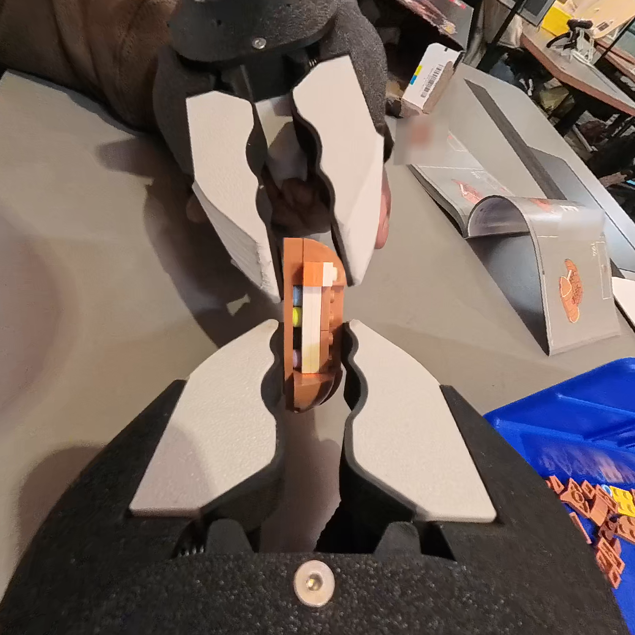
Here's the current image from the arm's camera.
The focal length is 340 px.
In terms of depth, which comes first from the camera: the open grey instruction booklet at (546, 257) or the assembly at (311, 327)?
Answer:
The assembly, it seems.
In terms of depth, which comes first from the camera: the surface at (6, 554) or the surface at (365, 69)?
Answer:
The surface at (6, 554), it seems.
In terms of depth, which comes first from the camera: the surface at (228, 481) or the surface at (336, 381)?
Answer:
The surface at (228, 481), it seems.
